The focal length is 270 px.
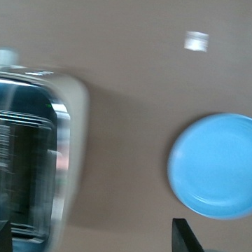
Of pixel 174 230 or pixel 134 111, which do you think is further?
pixel 134 111

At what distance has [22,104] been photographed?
0.302 metres

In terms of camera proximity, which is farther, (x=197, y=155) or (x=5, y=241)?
(x=197, y=155)

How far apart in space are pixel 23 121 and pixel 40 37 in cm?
21.1

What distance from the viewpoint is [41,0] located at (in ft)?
1.456

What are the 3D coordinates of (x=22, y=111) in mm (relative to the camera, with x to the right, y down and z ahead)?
(-119, -17, 304)

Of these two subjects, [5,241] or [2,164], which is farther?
[2,164]

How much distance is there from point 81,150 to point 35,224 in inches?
6.49

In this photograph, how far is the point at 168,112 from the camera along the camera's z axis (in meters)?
0.492

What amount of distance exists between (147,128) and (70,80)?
0.544 feet

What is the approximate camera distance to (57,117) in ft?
1.014

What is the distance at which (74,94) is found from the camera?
0.389m

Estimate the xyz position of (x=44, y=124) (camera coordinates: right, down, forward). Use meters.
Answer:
(-0.095, -0.002, 0.310)

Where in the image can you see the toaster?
(67, 128)

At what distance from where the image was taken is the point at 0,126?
31.0cm

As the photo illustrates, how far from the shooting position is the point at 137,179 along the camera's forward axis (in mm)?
520

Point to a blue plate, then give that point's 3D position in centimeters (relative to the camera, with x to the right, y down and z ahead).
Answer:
(227,166), at (18.6, 7.4, 51.0)

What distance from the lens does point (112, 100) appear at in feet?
1.590

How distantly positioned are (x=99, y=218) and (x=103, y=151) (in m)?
0.139
